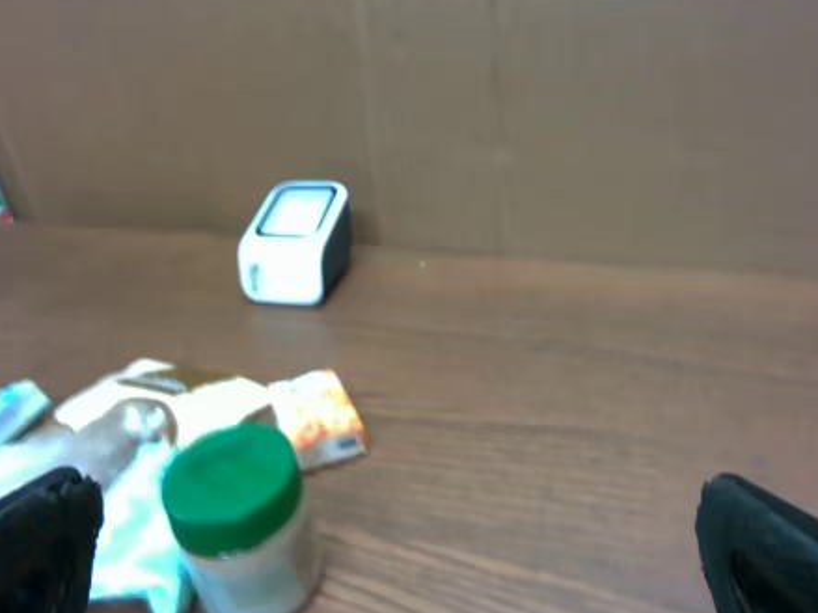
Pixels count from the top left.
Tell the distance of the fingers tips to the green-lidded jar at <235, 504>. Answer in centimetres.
20.8 centimetres
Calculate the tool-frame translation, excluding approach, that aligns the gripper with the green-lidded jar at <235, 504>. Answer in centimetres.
left 8.0 centimetres / down 13.6 centimetres
